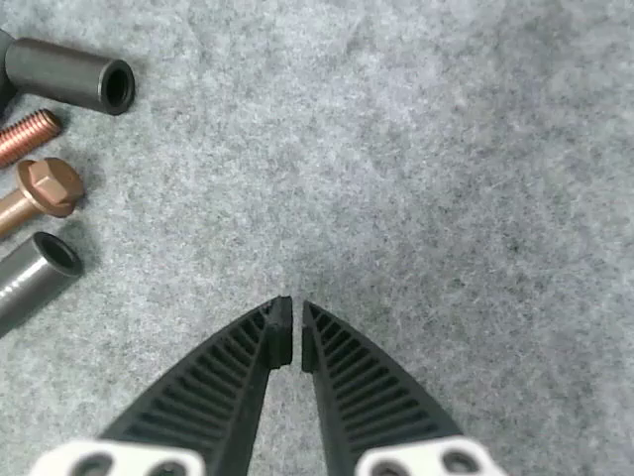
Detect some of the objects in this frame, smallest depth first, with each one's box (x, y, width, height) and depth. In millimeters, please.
dark metal tube: [0, 232, 83, 105], 133 mm
copper threaded bolt: [0, 158, 84, 78], 136 mm
dark metal tube: [5, 39, 130, 76], 142 mm
copper threaded bolt: [0, 109, 61, 59], 147 mm

